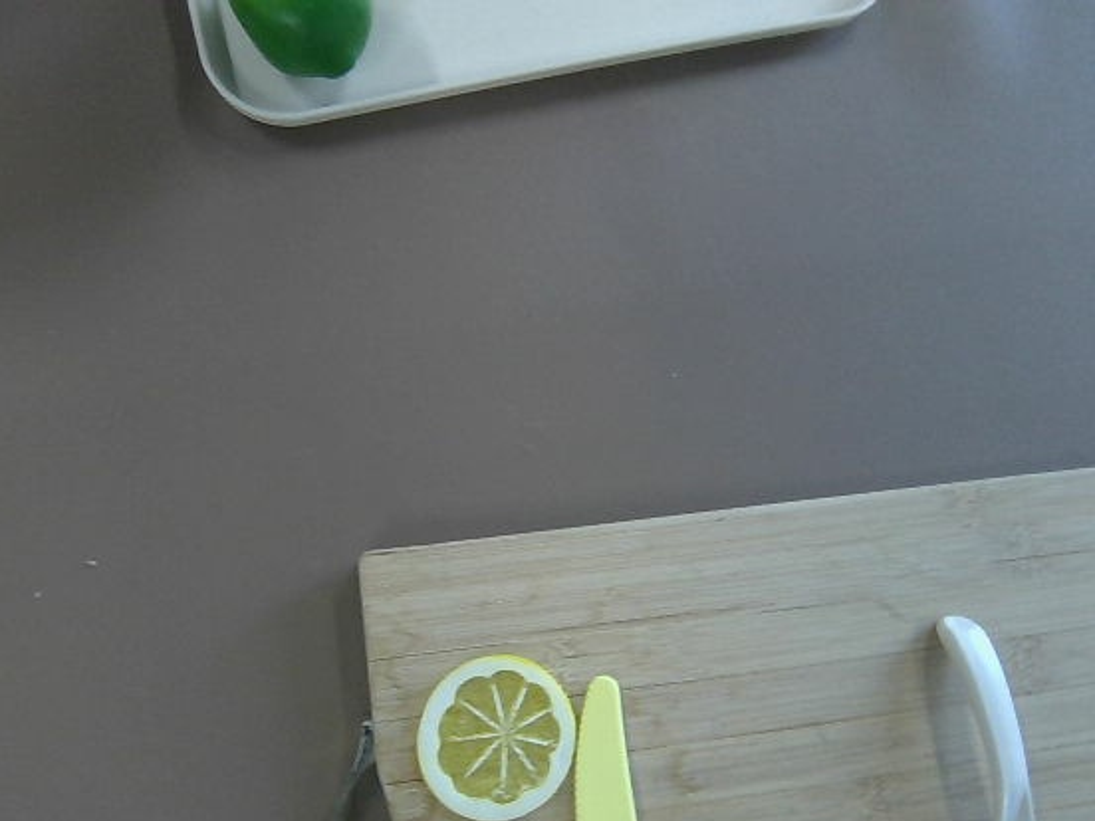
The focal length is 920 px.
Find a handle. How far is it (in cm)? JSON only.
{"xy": [965, 639], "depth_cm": 34.9}
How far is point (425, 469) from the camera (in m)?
0.37
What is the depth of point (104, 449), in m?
0.35
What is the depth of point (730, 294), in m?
0.39
